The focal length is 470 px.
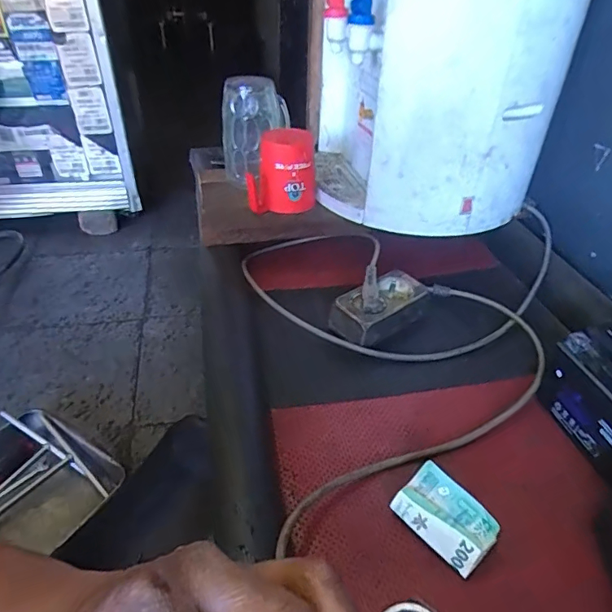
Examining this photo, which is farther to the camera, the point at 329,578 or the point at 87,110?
the point at 87,110

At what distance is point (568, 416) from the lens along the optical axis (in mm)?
409

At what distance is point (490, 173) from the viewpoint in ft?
1.655

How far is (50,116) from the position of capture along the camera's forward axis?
1137mm

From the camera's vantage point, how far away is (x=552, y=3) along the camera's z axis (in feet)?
1.357

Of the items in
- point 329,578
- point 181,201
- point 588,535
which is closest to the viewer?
point 329,578

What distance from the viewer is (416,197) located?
52.1cm

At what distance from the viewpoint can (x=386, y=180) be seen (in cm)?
51.7

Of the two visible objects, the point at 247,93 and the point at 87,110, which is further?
the point at 87,110

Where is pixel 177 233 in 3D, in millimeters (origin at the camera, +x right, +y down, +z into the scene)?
(-359, -202, 1302)

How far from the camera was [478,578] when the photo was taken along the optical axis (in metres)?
0.315

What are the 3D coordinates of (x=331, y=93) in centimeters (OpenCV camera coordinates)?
(3.5, -29.3, 64.0)

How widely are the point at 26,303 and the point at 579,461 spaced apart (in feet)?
3.637

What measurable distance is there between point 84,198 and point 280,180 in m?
0.916

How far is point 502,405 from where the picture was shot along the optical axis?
1.404 ft

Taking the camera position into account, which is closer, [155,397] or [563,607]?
[563,607]

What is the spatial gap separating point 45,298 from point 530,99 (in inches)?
41.06

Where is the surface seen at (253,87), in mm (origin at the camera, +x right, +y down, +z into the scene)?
(-64, -266, 567)

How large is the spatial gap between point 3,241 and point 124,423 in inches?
26.21

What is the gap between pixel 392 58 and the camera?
0.439 metres

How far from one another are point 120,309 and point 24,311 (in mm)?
216

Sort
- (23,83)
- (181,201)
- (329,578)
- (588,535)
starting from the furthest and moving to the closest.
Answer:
(181,201), (23,83), (588,535), (329,578)

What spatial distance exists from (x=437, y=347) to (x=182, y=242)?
37.06 inches
